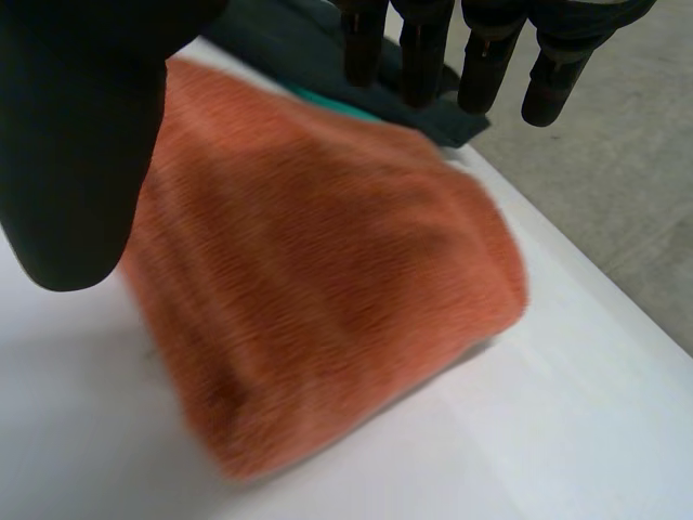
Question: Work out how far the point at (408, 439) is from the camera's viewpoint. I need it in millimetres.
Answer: About 192 millimetres from the camera.

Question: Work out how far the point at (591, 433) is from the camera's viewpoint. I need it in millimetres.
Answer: About 275 millimetres from the camera.

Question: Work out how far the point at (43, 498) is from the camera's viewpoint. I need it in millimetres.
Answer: About 112 millimetres from the camera.

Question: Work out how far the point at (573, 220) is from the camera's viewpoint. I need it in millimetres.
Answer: About 679 millimetres from the camera.

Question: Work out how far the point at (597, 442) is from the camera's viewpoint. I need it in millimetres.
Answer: About 270 millimetres from the camera.

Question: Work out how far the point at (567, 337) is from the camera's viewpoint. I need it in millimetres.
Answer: About 365 millimetres from the camera.

